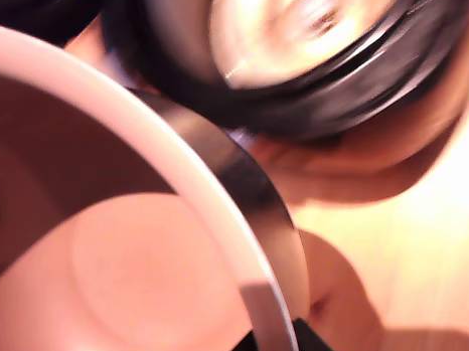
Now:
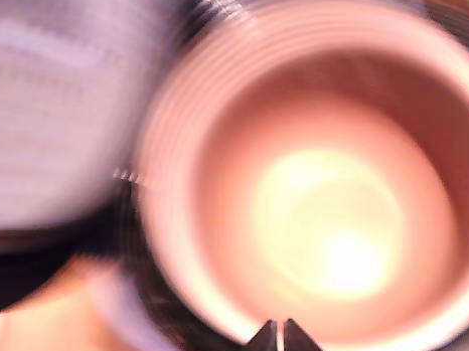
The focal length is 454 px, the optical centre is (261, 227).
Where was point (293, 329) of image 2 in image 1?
on the gripper
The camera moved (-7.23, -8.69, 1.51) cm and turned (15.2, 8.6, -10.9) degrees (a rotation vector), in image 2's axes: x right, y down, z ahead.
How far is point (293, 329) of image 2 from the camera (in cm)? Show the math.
Match in image 1: it moves with the camera, so can't triangulate
Estimated depth ≈ 12.3 cm
